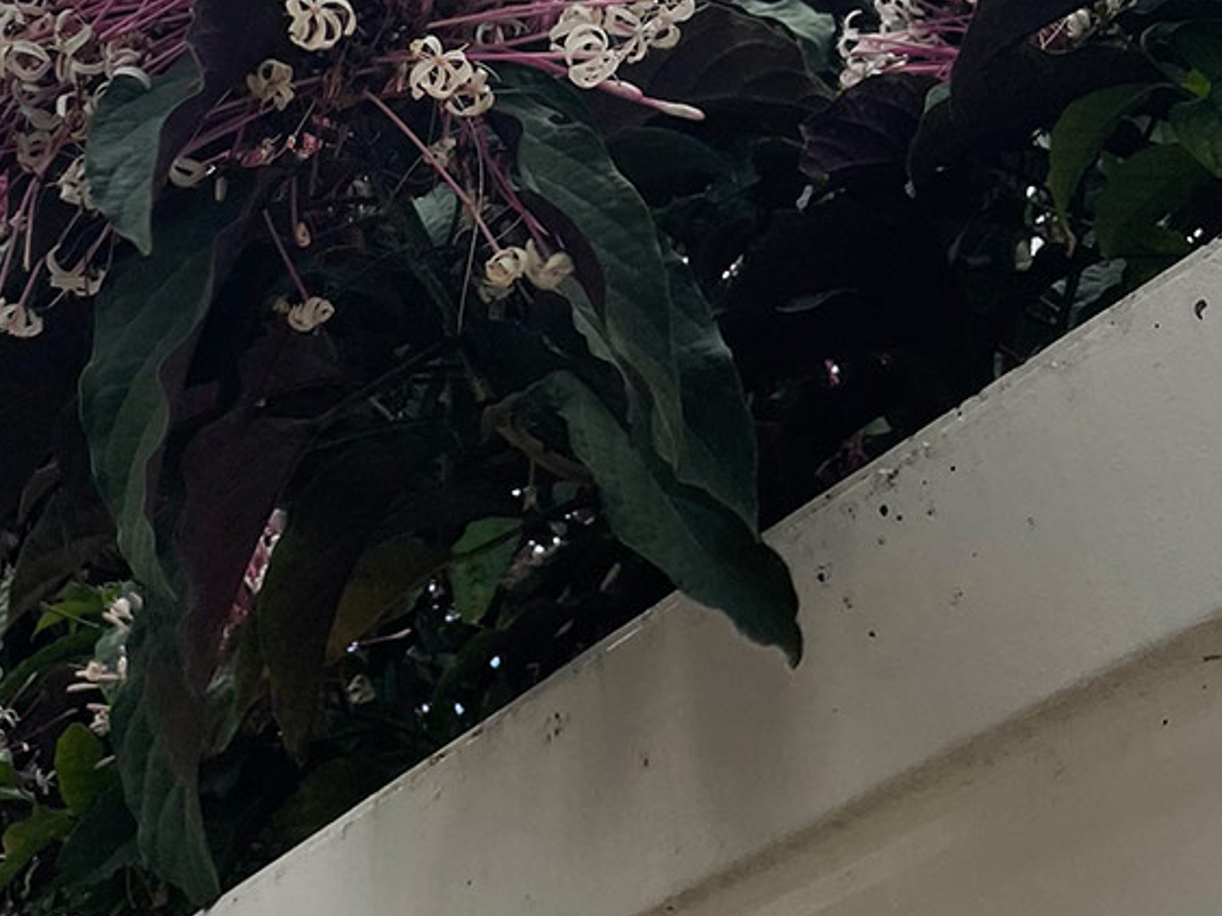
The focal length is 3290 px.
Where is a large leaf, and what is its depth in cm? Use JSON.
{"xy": [637, 300], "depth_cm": 77.1}
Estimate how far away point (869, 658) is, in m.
0.840
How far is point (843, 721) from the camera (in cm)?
84.1
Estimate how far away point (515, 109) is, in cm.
81.1
